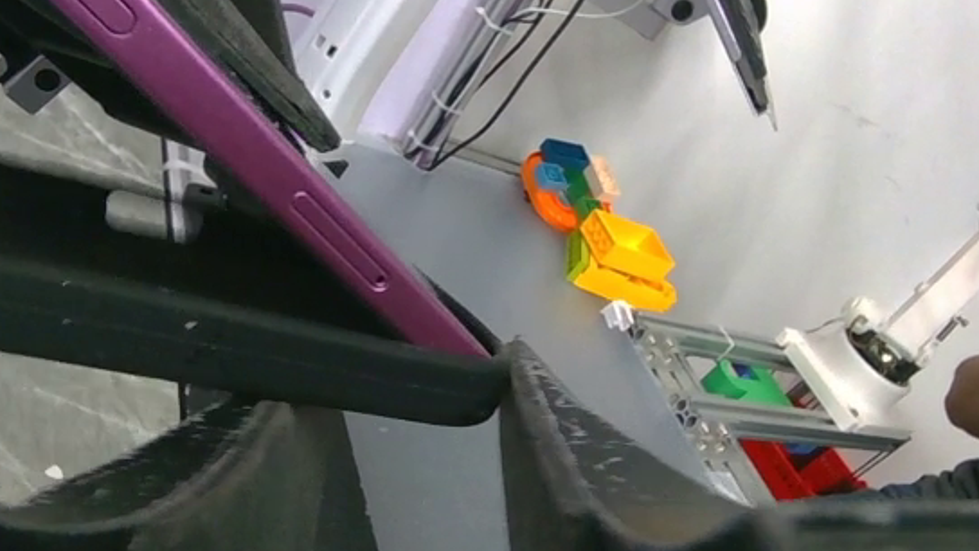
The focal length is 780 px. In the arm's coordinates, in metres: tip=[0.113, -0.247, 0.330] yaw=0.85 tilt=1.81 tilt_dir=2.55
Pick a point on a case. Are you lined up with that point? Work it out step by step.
Case: pixel (44, 319)
Where the gripper would land if it went straight down: below the image
Gap right in the image: about -0.055 m
Gap up in the image: about -0.045 m (as if seen from straight overhead; perspective puts the point's pixel above the landing spot)
Image right, in the arm's axes = (cos(yaw), sin(yaw)) = (cos(0.85), sin(0.85)) = (0.660, 0.751)
Image up, in the arm's axes = (-sin(yaw), cos(yaw)) = (-0.751, 0.660)
Move = gap right * image right + gap up * image up = -0.055 * (0.660, 0.751) + (-0.045) * (-0.751, 0.660) = (-0.003, -0.071) m
New position = tip + move = (0.113, -0.247) + (-0.003, -0.071) = (0.110, -0.318) m
Distance to move = sqrt((-0.003)^2 + (-0.071)^2) = 0.071 m
Lined up (within 0.02 m)? 0.071 >= 0.02, so no
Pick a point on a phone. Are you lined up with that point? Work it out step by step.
Phone: pixel (170, 92)
Where the gripper would land if it went straight down: below the image
Gap right in the image: about -0.052 m
Gap up in the image: about -0.022 m (as if seen from straight overhead; perspective puts the point's pixel above the landing spot)
Image right, in the arm's axes = (cos(yaw), sin(yaw)) = (cos(0.85), sin(0.85)) = (0.660, 0.751)
Image up, in the arm's axes = (-sin(yaw), cos(yaw)) = (-0.751, 0.660)
Move = gap right * image right + gap up * image up = -0.052 * (0.660, 0.751) + (-0.022) * (-0.751, 0.660) = (-0.018, -0.054) m
New position = tip + move = (0.113, -0.247) + (-0.018, -0.054) = (0.095, -0.301) m
Distance to move = sqrt((-0.018)^2 + (-0.054)^2) = 0.057 m
Lined up (within 0.02 m)? 0.057 >= 0.02, so no
